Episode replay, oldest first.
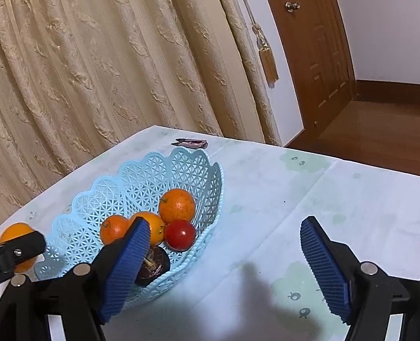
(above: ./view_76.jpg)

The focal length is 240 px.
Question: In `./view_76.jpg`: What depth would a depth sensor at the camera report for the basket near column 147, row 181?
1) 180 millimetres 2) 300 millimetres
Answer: 2) 300 millimetres

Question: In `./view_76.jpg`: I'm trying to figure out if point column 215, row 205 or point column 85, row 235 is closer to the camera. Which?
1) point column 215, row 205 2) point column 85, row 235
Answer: 1) point column 215, row 205

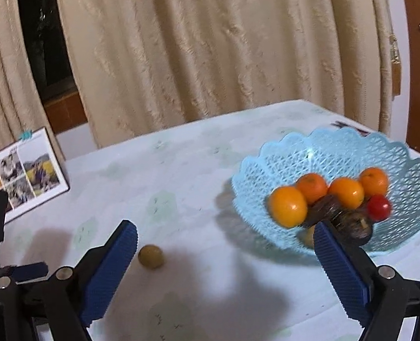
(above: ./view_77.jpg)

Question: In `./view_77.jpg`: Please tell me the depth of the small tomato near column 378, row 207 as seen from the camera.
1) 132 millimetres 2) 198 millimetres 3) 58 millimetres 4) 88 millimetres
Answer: 2) 198 millimetres

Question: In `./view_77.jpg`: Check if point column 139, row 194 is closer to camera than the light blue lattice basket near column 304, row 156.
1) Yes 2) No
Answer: 2) No

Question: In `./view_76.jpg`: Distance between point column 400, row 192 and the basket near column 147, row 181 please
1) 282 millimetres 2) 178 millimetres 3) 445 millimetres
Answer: 1) 282 millimetres

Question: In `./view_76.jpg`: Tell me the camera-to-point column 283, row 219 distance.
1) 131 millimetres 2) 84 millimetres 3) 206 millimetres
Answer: 3) 206 millimetres

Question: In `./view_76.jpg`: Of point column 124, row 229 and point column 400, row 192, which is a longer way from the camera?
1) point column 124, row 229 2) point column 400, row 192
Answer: 1) point column 124, row 229

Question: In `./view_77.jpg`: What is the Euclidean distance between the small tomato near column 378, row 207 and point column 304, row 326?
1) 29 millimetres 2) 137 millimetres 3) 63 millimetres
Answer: 2) 137 millimetres

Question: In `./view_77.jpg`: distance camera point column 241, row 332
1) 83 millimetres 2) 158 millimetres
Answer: 2) 158 millimetres

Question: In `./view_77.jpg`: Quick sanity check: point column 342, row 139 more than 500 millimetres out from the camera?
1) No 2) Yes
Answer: 1) No

